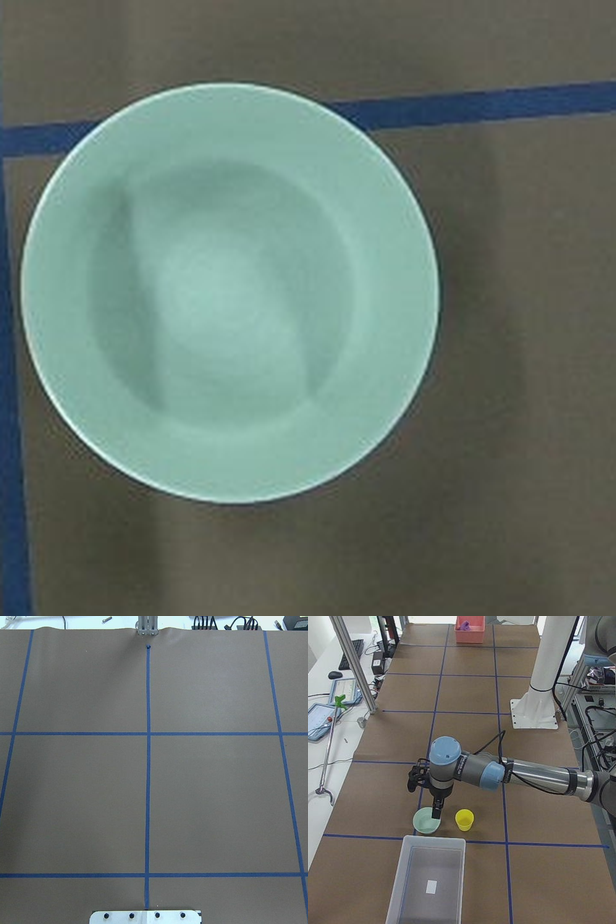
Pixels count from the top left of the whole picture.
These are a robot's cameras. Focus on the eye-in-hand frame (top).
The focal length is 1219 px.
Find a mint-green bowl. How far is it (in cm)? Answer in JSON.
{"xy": [231, 291], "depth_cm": 39.2}
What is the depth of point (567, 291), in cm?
39.2
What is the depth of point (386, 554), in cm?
38.2
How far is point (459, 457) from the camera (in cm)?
38.6
